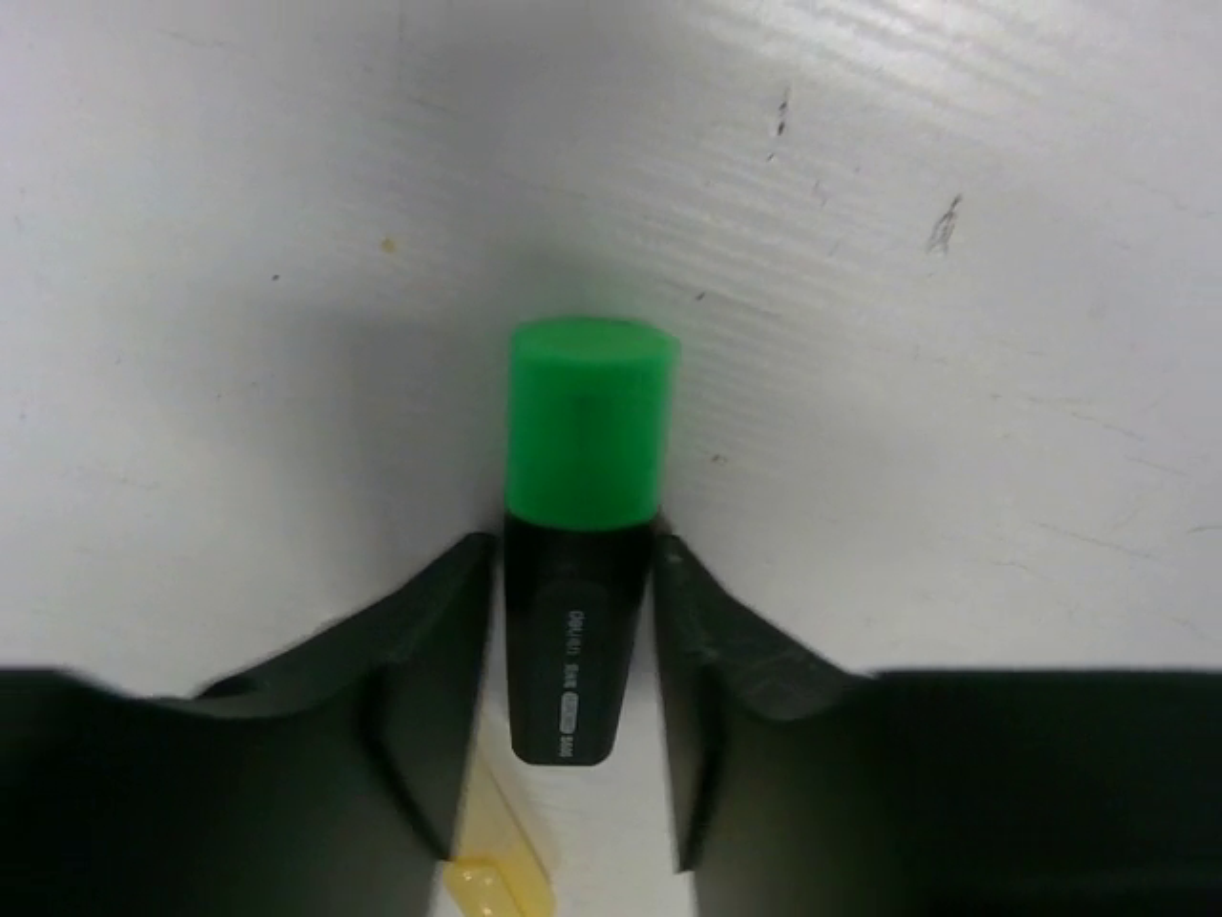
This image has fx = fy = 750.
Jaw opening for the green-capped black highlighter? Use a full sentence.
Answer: The real width of the green-capped black highlighter is roughly 26mm.
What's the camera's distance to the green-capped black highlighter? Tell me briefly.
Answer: The depth at the green-capped black highlighter is 115mm.
